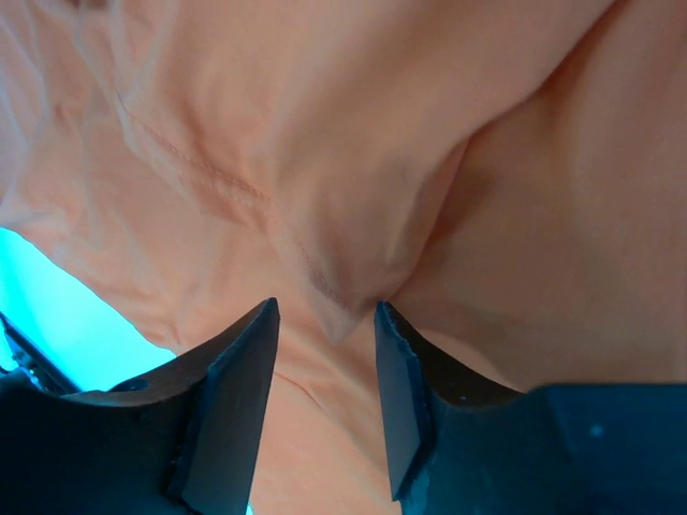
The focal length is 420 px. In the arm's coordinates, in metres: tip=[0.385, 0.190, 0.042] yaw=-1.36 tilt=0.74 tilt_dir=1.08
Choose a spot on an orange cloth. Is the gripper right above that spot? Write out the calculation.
Orange cloth: pixel (466, 161)
Spot straight below the gripper: (343, 298)
Gap right in the image ≈ 0.038 m
Gap up in the image ≈ 0.054 m
Image right, in the arm's axes = (cos(yaw), sin(yaw)) = (cos(-1.36), sin(-1.36)) = (0.209, -0.978)
Image up, in the arm's axes = (-sin(yaw), cos(yaw)) = (0.978, 0.209)
Move = gap right × image right + gap up × image up = 0.038 × (0.209, -0.978) + 0.054 × (0.978, 0.209) = (0.061, -0.026) m
New position = tip + move = (0.385, 0.190) + (0.061, -0.026) = (0.446, 0.164) m
Length of the move = √(0.061² + (-0.026)²) = 0.066 m
Lined up (within 0.02 m)? 0.066 ≥ 0.02, so no
